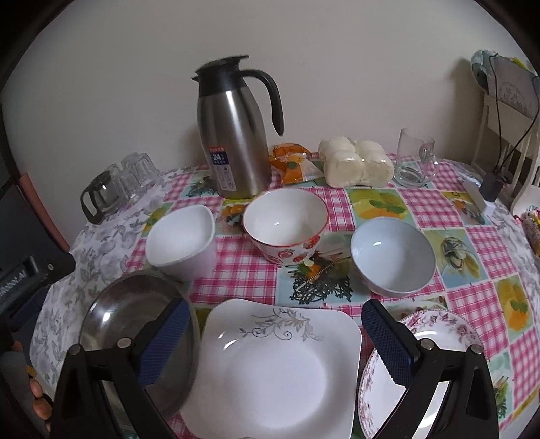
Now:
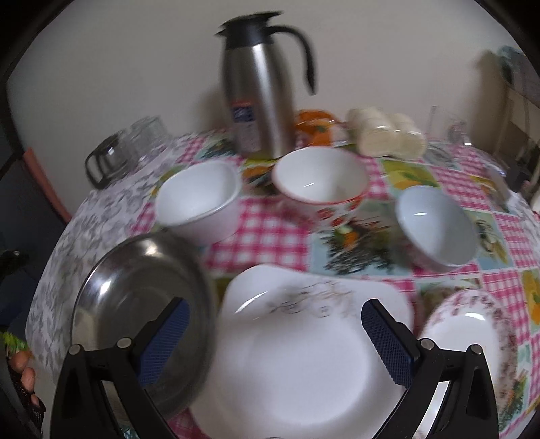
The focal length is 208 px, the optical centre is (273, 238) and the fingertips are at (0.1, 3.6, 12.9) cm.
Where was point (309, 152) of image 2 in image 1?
[274, 196]
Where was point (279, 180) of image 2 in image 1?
[247, 225]
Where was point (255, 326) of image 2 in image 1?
[231, 348]
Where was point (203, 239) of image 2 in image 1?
[188, 275]
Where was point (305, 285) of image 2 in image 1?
[270, 314]
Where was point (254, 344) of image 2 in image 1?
[231, 363]
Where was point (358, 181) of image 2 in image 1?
[320, 218]
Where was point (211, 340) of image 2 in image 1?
[195, 359]
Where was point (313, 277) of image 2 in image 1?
[276, 307]
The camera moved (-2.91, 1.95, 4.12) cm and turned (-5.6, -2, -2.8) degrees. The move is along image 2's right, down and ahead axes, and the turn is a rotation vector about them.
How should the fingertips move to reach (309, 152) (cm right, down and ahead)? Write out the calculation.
Match in image 1: (274, 196)
Lens distortion: too large to triangulate
Estimated depth ≈ 25.6 cm
Right of the camera ≈ 4.8 cm
Down from the camera ≈ -11.3 cm
Offset = (right, down, depth) - fingertips = (4.8, -11.3, 25.6) - (0.1, 3.6, 12.9) = (4.7, -14.9, 12.7) cm
Between the fingers? no
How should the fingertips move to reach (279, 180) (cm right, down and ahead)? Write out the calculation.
Match in image 1: (247, 225)
Lens distortion: small
With the camera's turn undone = (247, 225) rotated by (5.6, 2, 2.8) degrees = (255, 203)
Disparity in x = 255 - 279 = -24 px
Pixels from centre = 255 - 273 = -18 px
Depth = (focal length * move right - pixels from centre * move ahead) / disparity = (208 * (-2.91) - (-18) * 4.12) / (-24) = (-605.28 - (-74.16)) / (-24) = -531.12 / (-24) = 22.1 cm
Right of the camera = (x - centre x) * depth / focal length = (279 - 273) * 22.1 / 208 = 0.6 cm
Down from the camera = (y - centre y) * depth / focal length = (180 - 238) * 22.1 / 208 = -6.2 cm
Offset = (right, down, depth) - fingertips = (0.6, -6.2, 22.1) - (0.1, 3.6, 12.9) = (0.5, -9.8, 9.2) cm
Between the fingers? no
